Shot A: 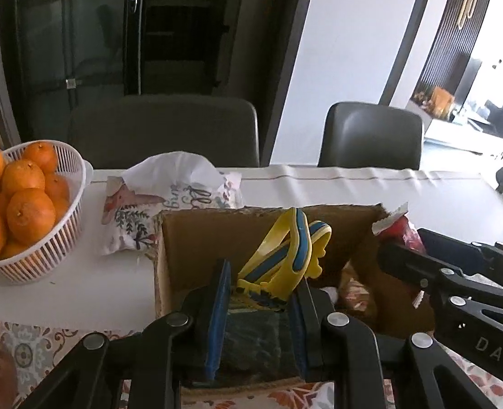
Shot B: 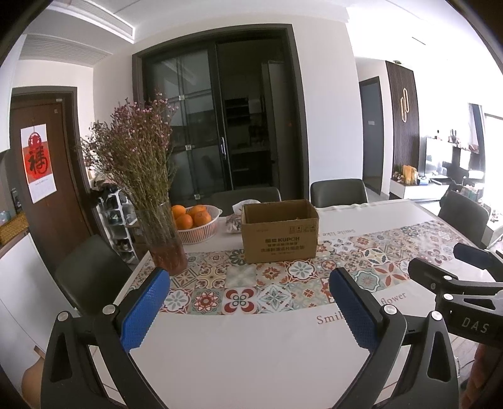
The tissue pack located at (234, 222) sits 80.7 cm from the camera.
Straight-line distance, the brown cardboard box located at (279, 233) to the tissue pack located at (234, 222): 28.5 cm.
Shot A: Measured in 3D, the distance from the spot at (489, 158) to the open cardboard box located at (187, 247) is 407.4 cm.
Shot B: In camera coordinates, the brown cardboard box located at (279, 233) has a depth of 56.4 cm.
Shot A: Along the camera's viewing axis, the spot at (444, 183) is 65.6 cm out.
